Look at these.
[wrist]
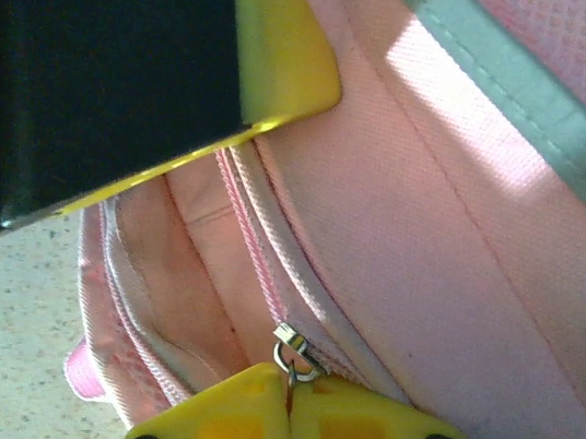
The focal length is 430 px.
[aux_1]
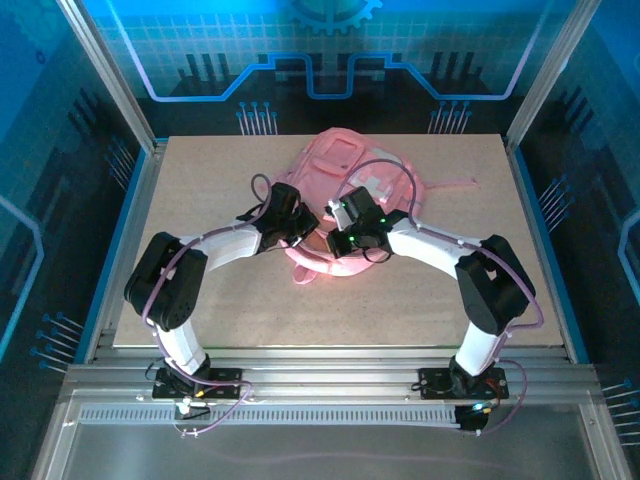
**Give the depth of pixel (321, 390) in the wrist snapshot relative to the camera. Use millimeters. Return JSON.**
{"estimate_mm": 77}

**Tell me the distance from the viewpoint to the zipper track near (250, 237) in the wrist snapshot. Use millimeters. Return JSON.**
{"estimate_mm": 85}

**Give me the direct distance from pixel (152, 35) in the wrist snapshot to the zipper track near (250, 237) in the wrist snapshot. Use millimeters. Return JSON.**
{"estimate_mm": 40}

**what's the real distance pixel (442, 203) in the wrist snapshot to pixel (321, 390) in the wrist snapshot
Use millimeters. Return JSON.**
{"estimate_mm": 40}

